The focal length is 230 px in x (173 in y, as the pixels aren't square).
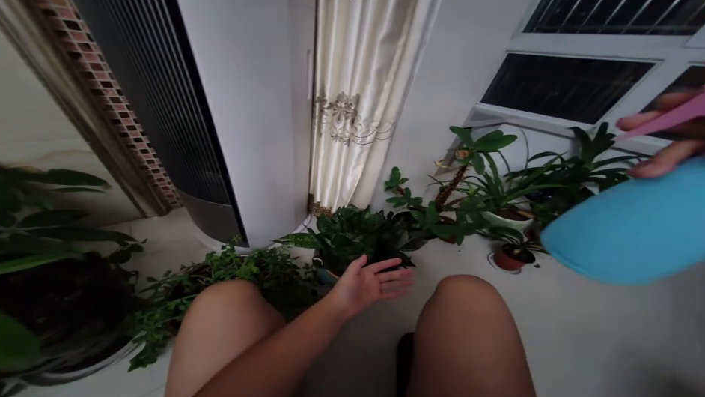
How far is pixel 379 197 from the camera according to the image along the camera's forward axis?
96.4 centimetres

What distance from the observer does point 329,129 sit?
0.72 metres

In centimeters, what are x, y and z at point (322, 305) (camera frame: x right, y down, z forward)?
(-4.0, 18.8, 31.5)

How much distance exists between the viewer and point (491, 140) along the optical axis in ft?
1.95

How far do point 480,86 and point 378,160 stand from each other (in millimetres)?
543

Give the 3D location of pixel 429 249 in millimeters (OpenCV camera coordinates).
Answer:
(357, 309, 1087)

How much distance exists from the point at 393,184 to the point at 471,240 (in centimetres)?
56.5

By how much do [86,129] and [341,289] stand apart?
96.7 centimetres

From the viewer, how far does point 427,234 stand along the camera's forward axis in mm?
678

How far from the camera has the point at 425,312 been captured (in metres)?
0.40

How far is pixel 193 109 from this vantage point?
0.45 metres

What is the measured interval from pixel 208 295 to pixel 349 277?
0.644ft

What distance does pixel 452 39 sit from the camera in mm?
587

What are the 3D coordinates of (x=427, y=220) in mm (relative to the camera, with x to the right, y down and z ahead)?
(229, 88, 719)

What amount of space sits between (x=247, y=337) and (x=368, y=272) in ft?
0.62

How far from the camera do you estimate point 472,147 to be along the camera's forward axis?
0.61m

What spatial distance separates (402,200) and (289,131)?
1.553ft

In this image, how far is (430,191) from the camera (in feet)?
4.30
